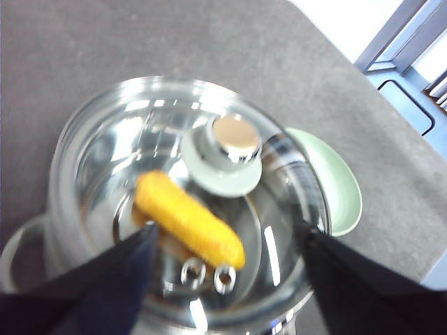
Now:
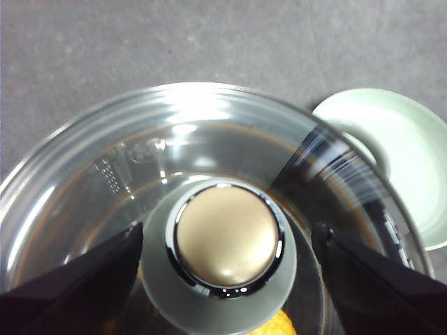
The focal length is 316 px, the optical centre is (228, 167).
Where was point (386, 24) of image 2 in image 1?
[311, 95]
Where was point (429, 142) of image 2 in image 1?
[333, 173]
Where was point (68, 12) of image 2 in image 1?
[81, 28]
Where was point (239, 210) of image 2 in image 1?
[242, 132]
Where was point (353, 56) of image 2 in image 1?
[288, 109]
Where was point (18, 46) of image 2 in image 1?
[37, 41]
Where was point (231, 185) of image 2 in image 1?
[237, 122]
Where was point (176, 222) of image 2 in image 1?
[211, 129]
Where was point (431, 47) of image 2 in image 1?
[339, 116]
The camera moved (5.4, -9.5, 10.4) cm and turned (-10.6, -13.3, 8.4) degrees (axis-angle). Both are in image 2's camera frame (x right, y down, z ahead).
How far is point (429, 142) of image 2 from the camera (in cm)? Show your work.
Match in image 1: (333, 173)
Lens distortion: small
Without the rotation = (333, 173) rotated by (10.6, 13.3, -8.4) degrees = (421, 88)
Parallax in y = 88 - 142 = -54 px
Pixels from centre = 88 - 167 = -79 px
Depth = (focal length * move down - pixels from centre * move ahead) / parallax = (316 * (-9.5) - (-79) * 10.4) / (-54) = (-3002 - (-821.6)) / (-54) = -2180.4 / (-54) = 40.4 cm
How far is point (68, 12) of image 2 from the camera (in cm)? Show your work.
Match in image 1: (81, 28)
Lens distortion: small
Without the rotation = (81, 28) rotated by (10.6, 13.3, -8.4) degrees = (131, -14)
Parallax in x = 131 - 68 = 63 px
Pixels from centre = 131 - 228 = -97 px
Depth = (focal length * move right - pixels from centre * move ahead) / parallax = (316 * 5.4 - (-97) * 10.4) / 63 = (1706.4 - (-1008.8)) / 63 = 2715.2 / 63 = 43.1 cm
